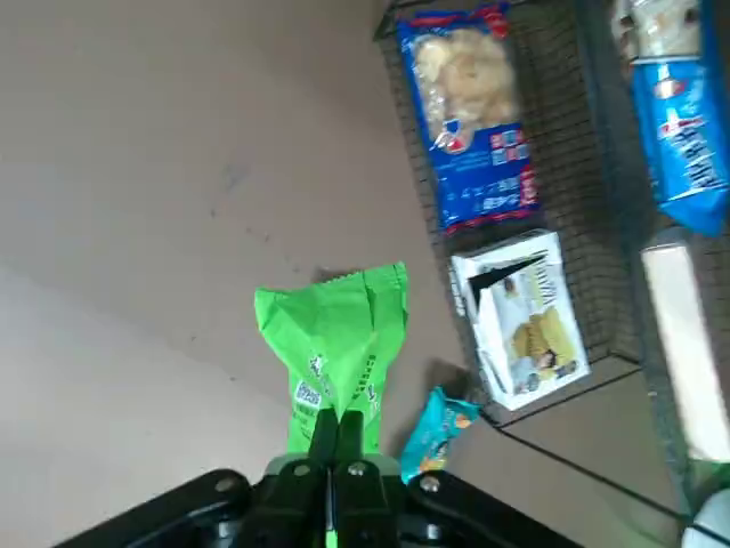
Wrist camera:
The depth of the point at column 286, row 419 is 18 in.
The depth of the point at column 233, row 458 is 18 in.
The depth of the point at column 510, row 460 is 20 in.
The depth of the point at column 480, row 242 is 18 in.
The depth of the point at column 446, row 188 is 16 in.
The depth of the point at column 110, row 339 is 16 in.
